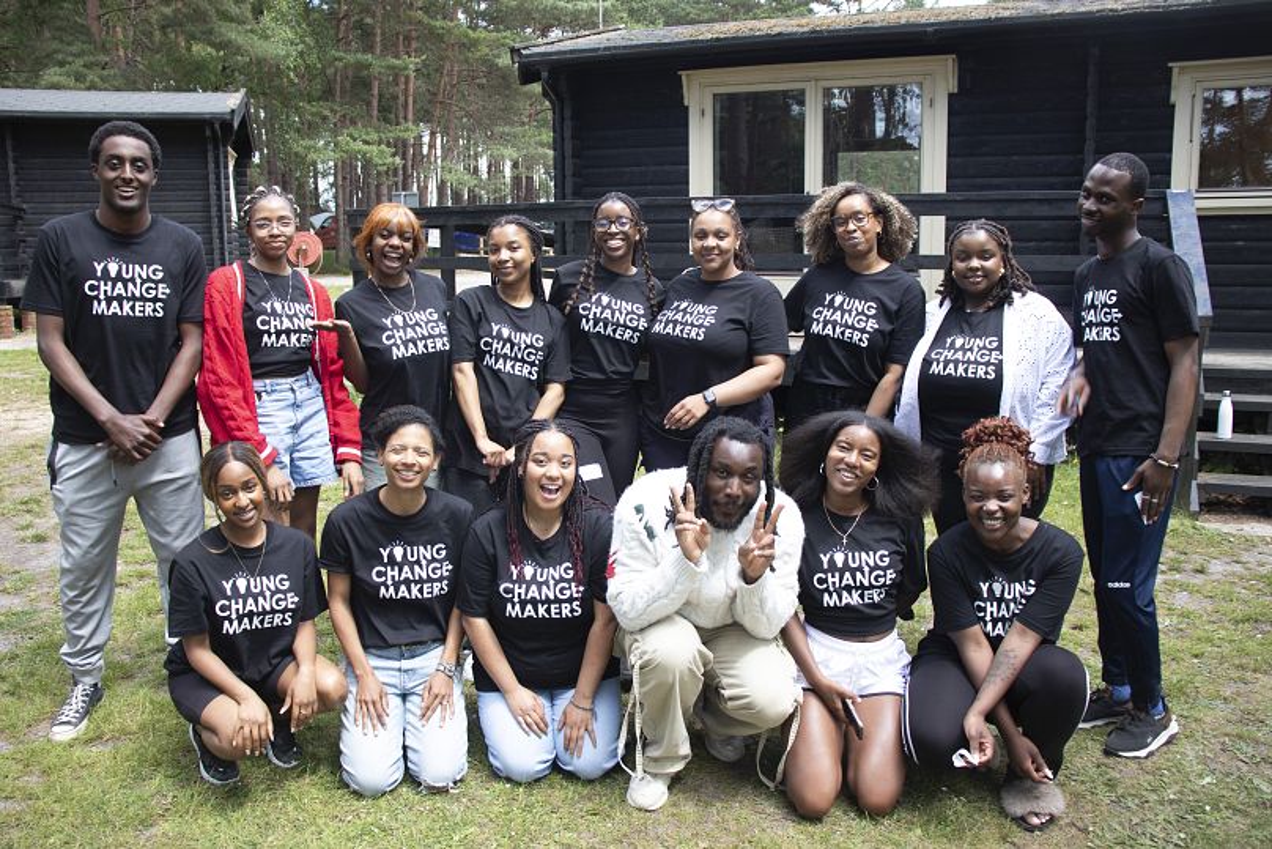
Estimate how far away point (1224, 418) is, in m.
6.332
